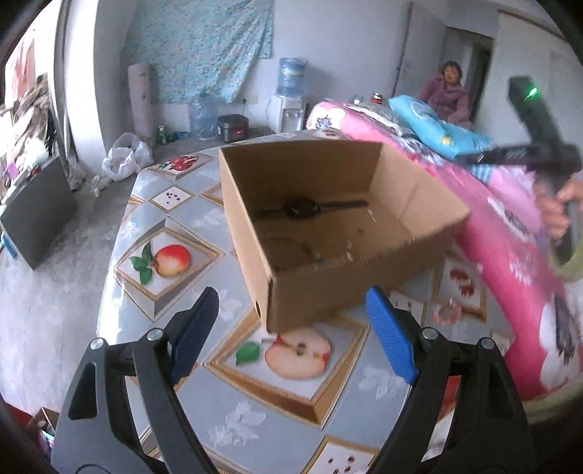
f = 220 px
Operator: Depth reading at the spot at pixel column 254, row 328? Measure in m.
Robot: 0.227 metres
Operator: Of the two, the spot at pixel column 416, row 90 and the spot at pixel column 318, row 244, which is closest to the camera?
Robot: the spot at pixel column 318, row 244
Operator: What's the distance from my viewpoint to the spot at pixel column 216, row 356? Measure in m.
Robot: 0.197 metres
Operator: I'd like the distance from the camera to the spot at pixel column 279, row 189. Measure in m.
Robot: 0.366 metres
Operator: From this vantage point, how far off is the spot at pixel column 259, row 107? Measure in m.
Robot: 1.963 metres
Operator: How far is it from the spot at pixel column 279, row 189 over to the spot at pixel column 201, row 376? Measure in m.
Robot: 0.294 metres
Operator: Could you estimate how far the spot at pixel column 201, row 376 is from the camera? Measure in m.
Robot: 0.178 metres
